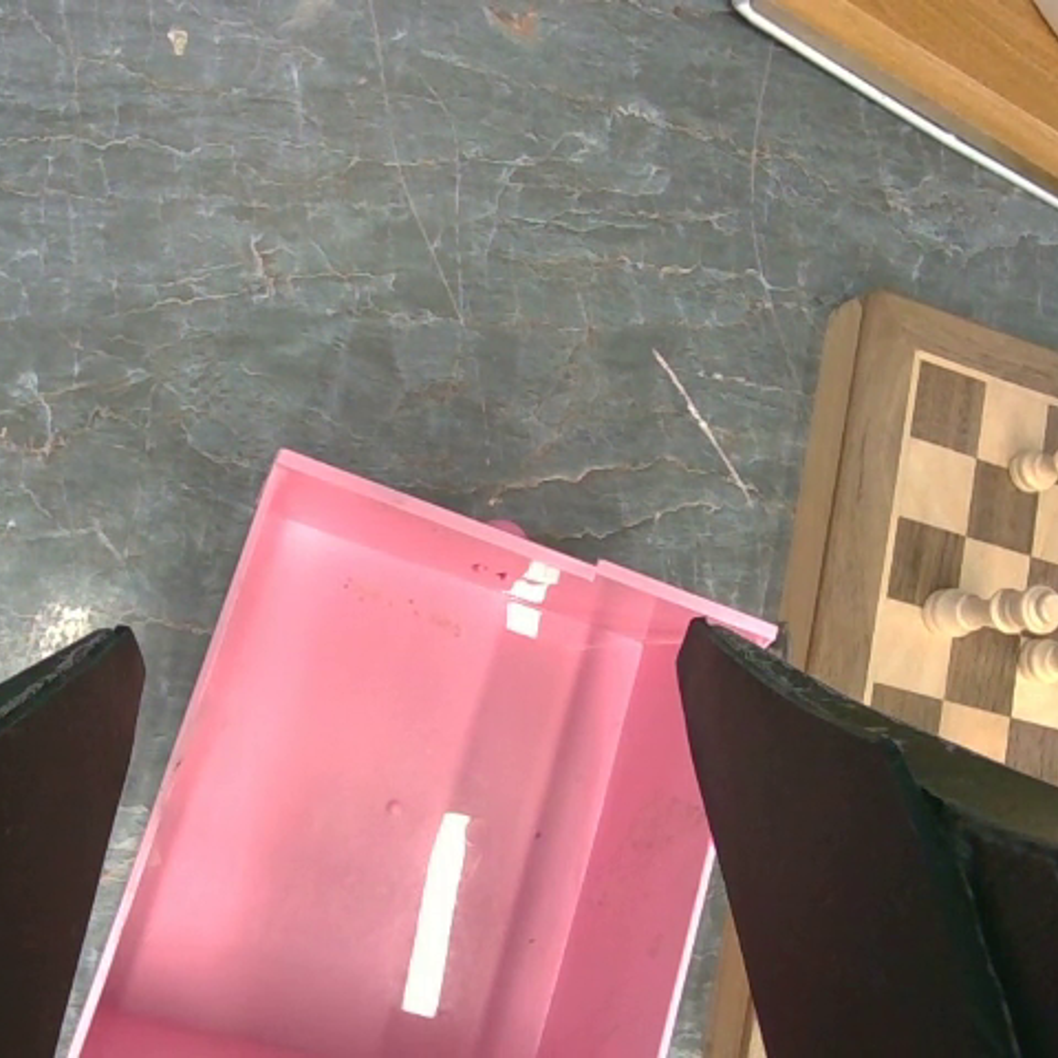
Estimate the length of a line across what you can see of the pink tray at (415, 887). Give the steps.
True span ≈ 16.1 cm
Edge pixels: (174, 750), (695, 924)
Span in the image = √((695 - 174)² + (924 - 750)²) = 549 px
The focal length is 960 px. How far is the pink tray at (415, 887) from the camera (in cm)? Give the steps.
Distance from the camera = focal length × true span / span in the image = 960 × 16.1 / 549 = 28.2 cm
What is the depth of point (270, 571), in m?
0.307
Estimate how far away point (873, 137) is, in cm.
39.0
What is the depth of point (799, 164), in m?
0.380
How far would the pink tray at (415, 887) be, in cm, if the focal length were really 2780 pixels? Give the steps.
Distance from the camera = focal length × true span / span in the image = 2780 × 16.1 / 549 = 81.5 cm
